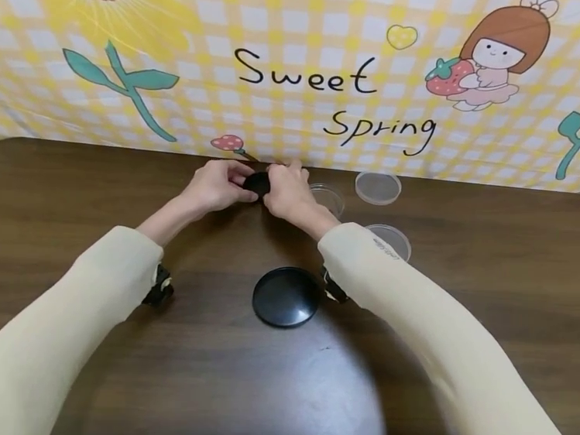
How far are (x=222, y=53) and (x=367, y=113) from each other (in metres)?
0.19

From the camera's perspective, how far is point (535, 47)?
14.81 inches

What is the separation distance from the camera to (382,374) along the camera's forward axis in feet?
1.44

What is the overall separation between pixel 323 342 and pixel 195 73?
0.38m

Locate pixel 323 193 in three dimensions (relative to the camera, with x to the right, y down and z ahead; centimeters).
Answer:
(5.3, -4.1, 58.1)

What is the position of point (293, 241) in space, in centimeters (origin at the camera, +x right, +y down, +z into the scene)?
(0.7, 3.8, 54.1)

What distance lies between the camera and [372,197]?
23.38 inches

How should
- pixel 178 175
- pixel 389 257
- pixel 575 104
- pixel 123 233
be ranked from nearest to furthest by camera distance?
pixel 389 257 → pixel 123 233 → pixel 575 104 → pixel 178 175

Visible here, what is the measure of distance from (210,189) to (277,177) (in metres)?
0.08

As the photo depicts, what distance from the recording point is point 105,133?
0.61 m

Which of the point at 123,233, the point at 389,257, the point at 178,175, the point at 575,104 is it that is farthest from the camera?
the point at 178,175

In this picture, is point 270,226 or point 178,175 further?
point 178,175

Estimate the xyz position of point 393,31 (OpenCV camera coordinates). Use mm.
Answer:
(105, -210, 375)

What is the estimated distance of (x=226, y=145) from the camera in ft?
1.96

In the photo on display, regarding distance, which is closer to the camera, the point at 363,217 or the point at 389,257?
the point at 389,257

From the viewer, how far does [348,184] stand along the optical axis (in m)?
0.61

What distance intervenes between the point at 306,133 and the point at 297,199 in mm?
139

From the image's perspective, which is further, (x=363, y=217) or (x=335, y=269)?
(x=363, y=217)

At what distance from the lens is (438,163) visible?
58.1 centimetres

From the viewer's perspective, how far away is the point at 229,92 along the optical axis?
0.48 m

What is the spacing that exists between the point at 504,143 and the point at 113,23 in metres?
0.51

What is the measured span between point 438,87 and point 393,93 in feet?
0.19

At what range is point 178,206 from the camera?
441 mm
